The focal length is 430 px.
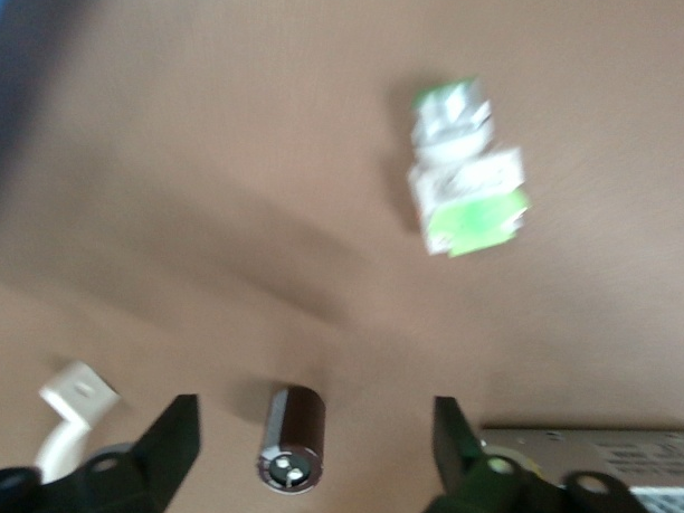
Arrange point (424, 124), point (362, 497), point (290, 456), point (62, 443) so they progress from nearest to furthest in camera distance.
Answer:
point (424, 124) < point (290, 456) < point (62, 443) < point (362, 497)

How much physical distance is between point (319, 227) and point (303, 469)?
10.9 cm

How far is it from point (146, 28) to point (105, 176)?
0.065 metres

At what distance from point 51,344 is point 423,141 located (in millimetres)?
207

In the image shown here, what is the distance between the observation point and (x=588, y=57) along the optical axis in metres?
0.176

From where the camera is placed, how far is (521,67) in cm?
17.7

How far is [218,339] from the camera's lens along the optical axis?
21.8 centimetres

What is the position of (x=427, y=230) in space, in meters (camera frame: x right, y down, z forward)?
(0.034, -0.010, 0.174)

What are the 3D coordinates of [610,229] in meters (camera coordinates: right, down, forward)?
(0.124, -0.012, 0.199)

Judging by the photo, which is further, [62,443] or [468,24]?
[62,443]

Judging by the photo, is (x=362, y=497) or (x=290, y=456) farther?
(x=362, y=497)

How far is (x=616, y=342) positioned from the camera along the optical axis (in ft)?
0.713

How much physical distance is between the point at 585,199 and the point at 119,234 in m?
0.214

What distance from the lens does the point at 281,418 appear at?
20.4 centimetres

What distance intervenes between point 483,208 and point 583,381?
12.7 centimetres

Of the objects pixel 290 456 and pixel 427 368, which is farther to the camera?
pixel 427 368

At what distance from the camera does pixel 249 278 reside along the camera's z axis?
0.207 meters

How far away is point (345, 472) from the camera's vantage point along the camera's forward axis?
24.5 cm

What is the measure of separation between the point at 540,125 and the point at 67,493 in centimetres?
20.5

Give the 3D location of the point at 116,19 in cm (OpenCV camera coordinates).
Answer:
(-8.9, -9.4, 17.1)

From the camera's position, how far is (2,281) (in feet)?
0.682

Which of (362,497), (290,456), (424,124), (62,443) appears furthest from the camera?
(362,497)

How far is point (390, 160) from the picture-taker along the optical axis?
0.621 feet
